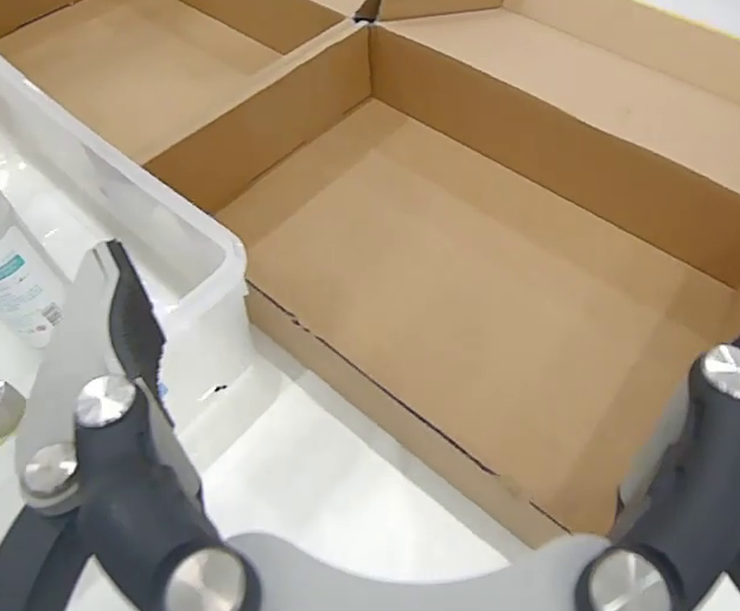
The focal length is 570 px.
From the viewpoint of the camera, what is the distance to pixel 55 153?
14.48 inches

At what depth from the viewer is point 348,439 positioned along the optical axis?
31.2 centimetres

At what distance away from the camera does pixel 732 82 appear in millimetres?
431

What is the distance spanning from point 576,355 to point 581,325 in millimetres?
21

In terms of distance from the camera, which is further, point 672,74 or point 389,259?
point 672,74

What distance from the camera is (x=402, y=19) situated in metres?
0.418

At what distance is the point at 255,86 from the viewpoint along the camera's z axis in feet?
1.206

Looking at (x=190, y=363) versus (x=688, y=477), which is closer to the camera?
(x=688, y=477)

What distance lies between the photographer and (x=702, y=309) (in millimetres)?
332

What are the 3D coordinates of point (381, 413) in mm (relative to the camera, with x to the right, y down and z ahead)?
(5, 52, 295)

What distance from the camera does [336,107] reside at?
1.391ft

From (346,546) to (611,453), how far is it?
13.9cm

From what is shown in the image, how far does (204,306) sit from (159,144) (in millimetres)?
146

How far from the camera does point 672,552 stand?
66mm

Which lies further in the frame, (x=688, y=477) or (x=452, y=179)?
(x=452, y=179)

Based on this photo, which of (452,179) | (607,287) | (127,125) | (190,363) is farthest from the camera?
(127,125)

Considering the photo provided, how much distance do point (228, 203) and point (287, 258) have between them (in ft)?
0.215

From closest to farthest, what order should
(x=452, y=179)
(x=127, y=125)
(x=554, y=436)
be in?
(x=554, y=436) < (x=452, y=179) < (x=127, y=125)

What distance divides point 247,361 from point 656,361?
0.232 m

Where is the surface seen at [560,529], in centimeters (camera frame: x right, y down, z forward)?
(7.6, 9.0, 23.6)

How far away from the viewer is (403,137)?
426 millimetres

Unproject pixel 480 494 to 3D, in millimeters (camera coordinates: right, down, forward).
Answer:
(50, 86, 271)

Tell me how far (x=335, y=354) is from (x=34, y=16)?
49.0 centimetres
